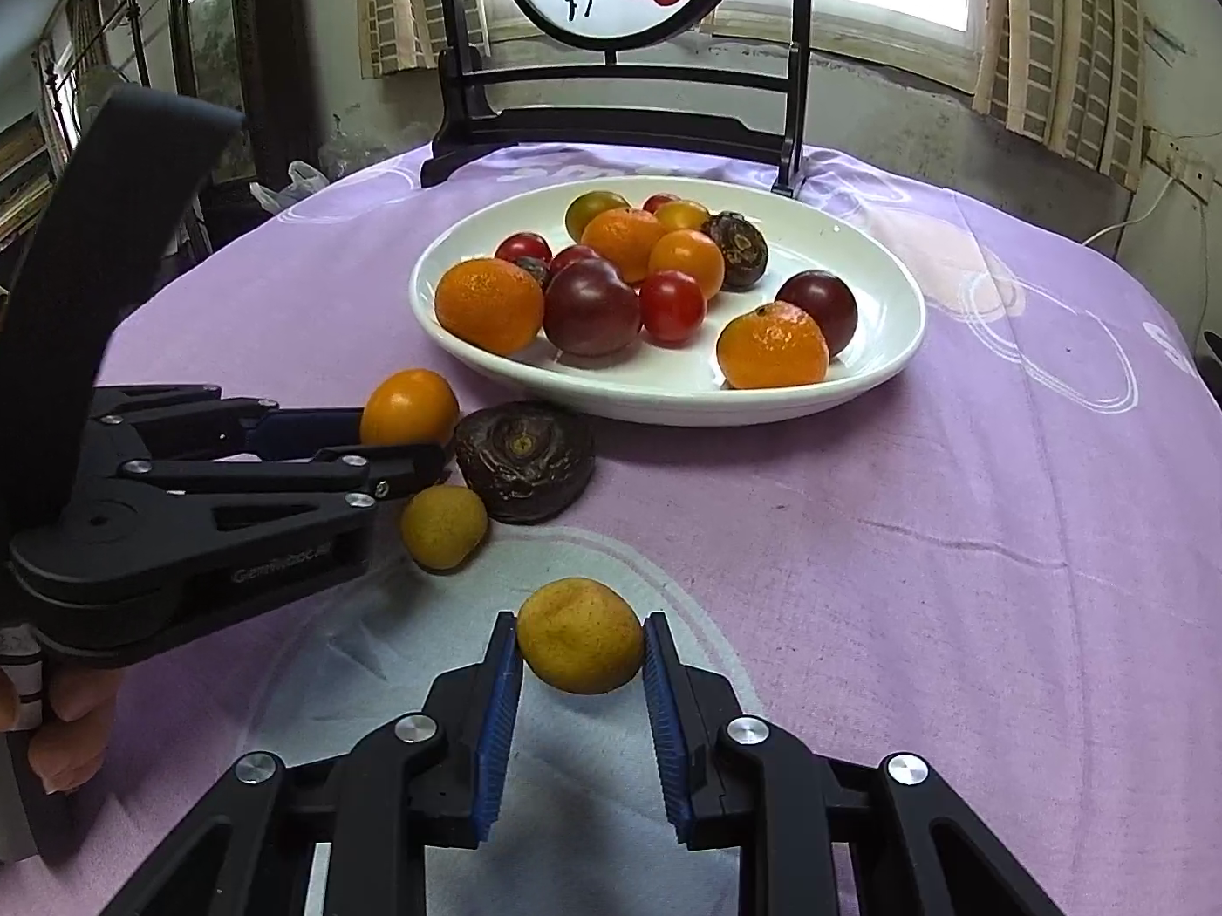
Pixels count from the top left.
From where the camera sits, is the dark wrinkled fruit at pixel (524, 455) closer or farther than the black stand at pixel (471, 133)? Closer.
Tell me whether the white plate at pixel (693, 397) needs to go down or up in the image to reach the black stand at pixel (471, 133). Up.
Is the dark wrinkled fruit at pixel (524, 455) narrow enough for a parallel gripper with a 3 centimetres stroke? Nope.
The red tomato at pixel (669, 298) remains still. In the picture, must the dark wrinkled fruit at pixel (524, 455) travel down or up to get to it? Up.
Which is it in the photo: is the white plate at pixel (693, 397) to the left or to the right of the black stand at pixel (471, 133)? Right.
To get to the red tomato at pixel (669, 298), which way along the depth axis does the black stand at pixel (471, 133) move, closer to the camera or farther from it? Closer.
Taking the red tomato at pixel (669, 298) as the fixed target, in which direction, right or left, must the black stand at pixel (471, 133) travel within the frame? Right.
